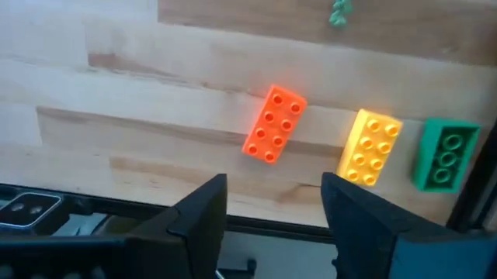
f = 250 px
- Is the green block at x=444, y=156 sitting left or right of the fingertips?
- Going by the photo, right.
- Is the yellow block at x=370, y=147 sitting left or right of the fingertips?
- Going by the photo, right.
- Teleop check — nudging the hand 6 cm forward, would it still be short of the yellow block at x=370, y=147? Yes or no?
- Yes
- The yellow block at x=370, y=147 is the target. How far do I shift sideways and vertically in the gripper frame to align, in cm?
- The gripper should go 8.9 cm right and 2.5 cm down.
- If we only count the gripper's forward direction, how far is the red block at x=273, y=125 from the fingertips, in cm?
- Approx. 11.1 cm.
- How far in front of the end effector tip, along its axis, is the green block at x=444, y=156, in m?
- The green block at x=444, y=156 is 0.103 m ahead.
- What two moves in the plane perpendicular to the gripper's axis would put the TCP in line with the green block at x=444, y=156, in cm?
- In gripper coordinates, pointing the fingers straight at the green block at x=444, y=156 calls for a shift of 15.6 cm right and 3.4 cm down.
